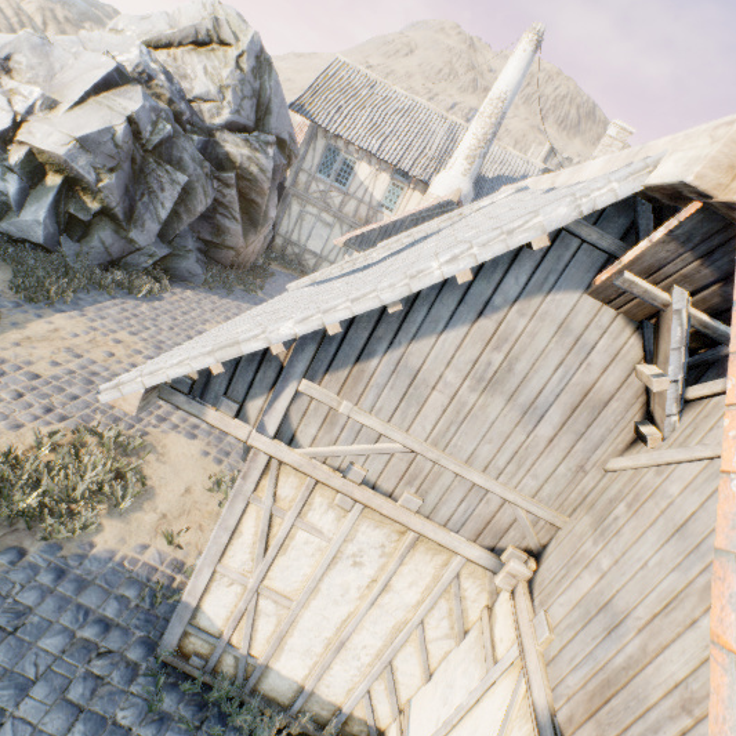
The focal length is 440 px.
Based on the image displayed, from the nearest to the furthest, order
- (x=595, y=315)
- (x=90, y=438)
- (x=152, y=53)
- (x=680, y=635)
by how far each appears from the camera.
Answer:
(x=680, y=635)
(x=595, y=315)
(x=90, y=438)
(x=152, y=53)

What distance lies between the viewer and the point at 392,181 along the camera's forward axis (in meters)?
18.2

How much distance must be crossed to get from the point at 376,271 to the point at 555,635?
161 inches

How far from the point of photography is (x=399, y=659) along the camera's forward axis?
430 cm

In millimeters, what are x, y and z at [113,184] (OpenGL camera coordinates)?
(-6186, 4503, -10741)

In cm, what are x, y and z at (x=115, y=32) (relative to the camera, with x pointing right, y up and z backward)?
(-777, 1036, -1337)

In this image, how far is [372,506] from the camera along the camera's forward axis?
3.47 m

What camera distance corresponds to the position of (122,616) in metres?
4.93

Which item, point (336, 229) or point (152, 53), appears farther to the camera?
point (336, 229)

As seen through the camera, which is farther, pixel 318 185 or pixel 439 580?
pixel 318 185

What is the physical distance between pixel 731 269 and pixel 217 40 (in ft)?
52.6

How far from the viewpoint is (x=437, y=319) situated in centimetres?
294

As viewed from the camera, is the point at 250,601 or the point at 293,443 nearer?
the point at 293,443

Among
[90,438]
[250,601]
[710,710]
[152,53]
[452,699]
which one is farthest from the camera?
[152,53]

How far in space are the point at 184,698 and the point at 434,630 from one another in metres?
2.63

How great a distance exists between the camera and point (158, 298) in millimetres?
11421

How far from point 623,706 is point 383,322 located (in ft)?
7.84

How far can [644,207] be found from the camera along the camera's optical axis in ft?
8.18

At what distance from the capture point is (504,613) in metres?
3.65

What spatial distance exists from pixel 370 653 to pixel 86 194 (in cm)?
1167

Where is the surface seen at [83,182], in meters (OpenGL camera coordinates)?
(-6.77, 4.43, -10.51)

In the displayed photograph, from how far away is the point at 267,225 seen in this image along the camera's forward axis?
1587 centimetres

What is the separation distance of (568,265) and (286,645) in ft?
14.1
